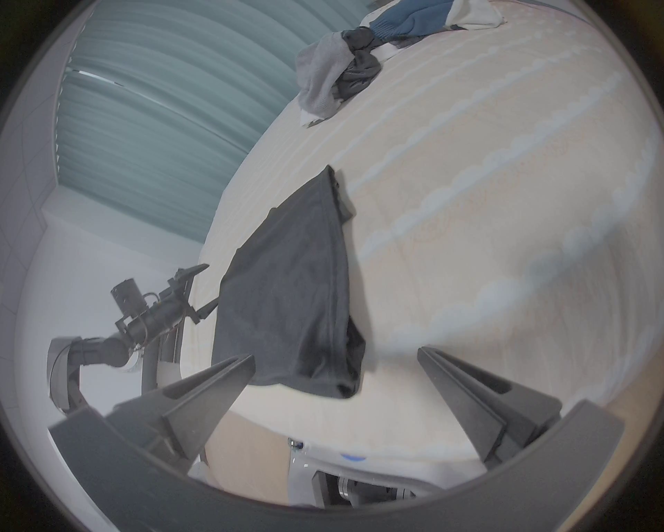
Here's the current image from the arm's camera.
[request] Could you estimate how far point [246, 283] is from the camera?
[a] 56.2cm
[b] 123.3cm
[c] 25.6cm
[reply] c
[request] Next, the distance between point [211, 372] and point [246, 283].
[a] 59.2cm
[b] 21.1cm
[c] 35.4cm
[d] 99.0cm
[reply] b
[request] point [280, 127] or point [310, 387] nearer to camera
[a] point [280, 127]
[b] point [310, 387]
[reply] b
